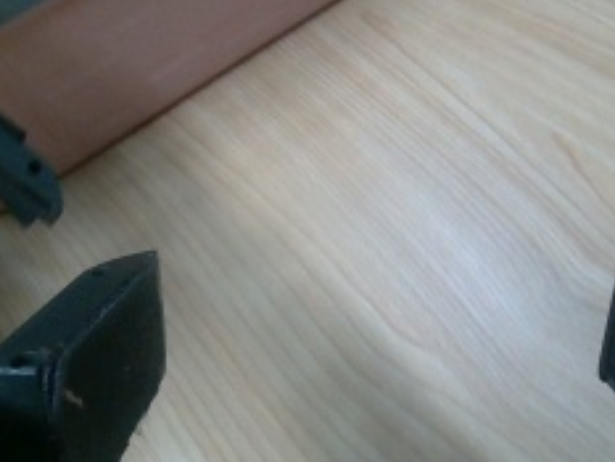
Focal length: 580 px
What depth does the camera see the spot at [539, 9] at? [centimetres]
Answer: 26.0 centimetres
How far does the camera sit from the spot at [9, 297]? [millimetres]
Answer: 231 millimetres
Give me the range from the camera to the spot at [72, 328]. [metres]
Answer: 0.070 metres
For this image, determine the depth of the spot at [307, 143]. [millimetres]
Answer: 244 millimetres
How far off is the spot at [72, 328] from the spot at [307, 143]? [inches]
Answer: 7.2 inches
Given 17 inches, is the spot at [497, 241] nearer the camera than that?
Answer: yes
